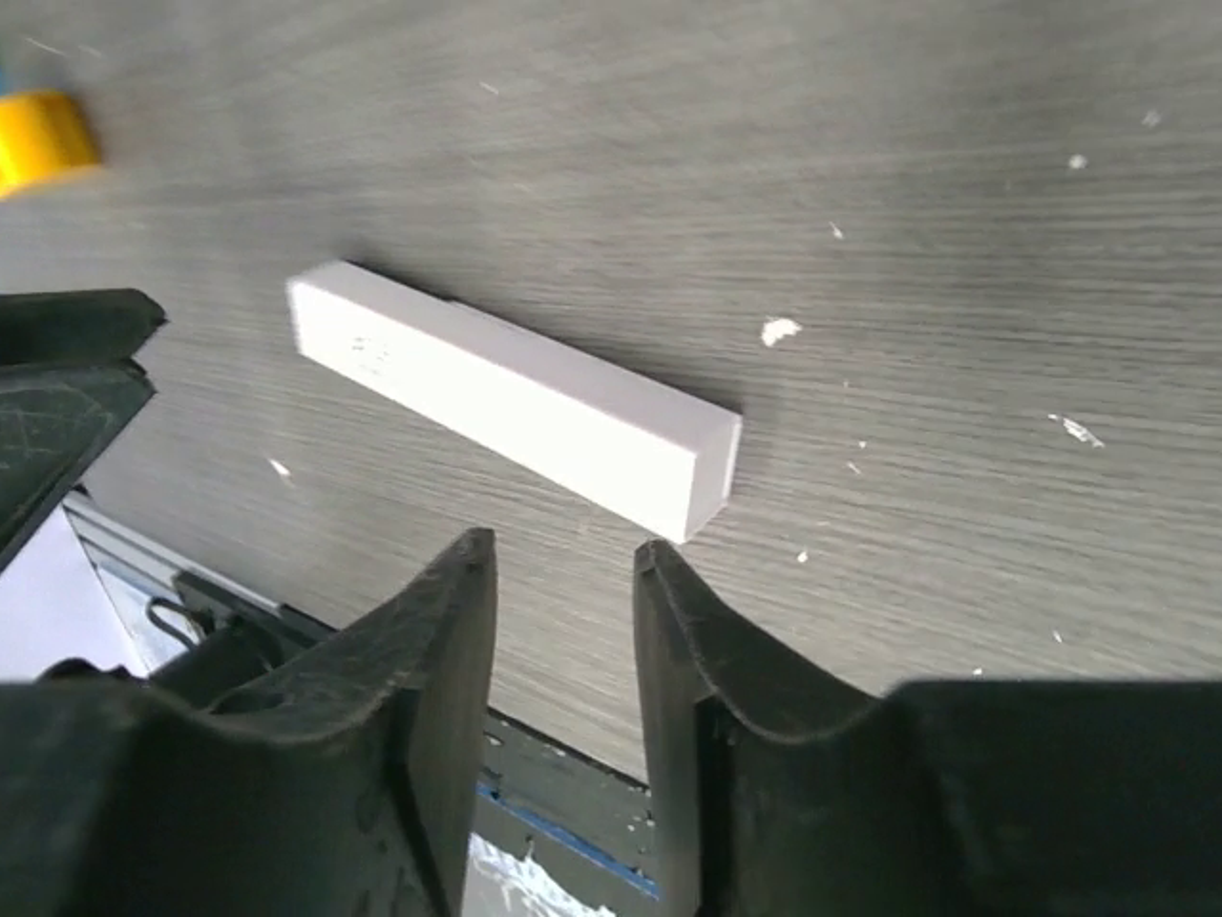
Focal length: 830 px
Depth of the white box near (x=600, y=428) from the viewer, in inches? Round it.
I'd say 8 in.

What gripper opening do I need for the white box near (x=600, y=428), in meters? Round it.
It measures about 0.03 m.

